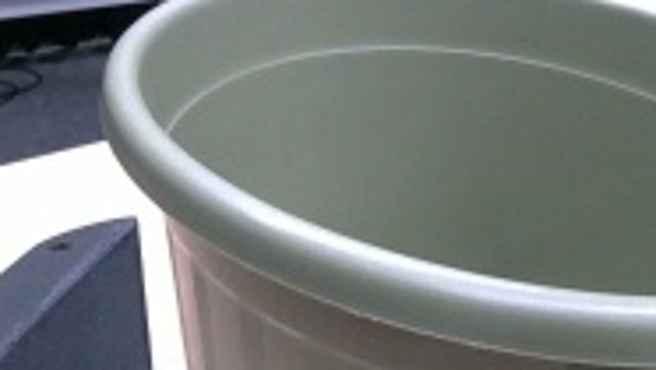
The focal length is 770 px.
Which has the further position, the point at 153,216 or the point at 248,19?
the point at 153,216

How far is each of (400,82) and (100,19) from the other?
8.415 ft

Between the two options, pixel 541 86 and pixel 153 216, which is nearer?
pixel 541 86

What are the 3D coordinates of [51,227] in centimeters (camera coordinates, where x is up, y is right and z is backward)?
(-2.7, -17.1, -49.3)

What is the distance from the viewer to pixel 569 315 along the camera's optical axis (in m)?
0.11

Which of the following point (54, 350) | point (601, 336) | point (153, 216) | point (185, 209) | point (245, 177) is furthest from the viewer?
point (153, 216)

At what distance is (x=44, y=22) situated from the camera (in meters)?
2.58

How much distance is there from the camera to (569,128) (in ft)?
0.95

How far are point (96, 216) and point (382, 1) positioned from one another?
289 mm

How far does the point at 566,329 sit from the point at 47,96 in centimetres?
234.2

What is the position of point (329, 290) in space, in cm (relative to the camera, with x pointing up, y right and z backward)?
(-1.7, 0.1, -12.2)

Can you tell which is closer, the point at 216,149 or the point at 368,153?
the point at 216,149

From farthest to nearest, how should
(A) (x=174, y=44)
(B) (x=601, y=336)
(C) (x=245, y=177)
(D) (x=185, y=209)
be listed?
(C) (x=245, y=177) → (A) (x=174, y=44) → (D) (x=185, y=209) → (B) (x=601, y=336)

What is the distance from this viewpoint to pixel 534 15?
0.951 ft

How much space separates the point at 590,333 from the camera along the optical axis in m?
0.11

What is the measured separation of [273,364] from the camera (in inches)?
6.12

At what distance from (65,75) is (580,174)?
2.34 metres

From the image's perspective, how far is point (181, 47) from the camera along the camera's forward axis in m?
0.23

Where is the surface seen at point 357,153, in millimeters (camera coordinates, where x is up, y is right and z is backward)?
(12, 12, -295)

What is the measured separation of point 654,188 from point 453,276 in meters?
0.18

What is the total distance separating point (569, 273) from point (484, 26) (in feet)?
0.33

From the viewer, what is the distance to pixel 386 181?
0.30 meters

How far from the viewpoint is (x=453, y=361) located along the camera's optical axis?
131 millimetres
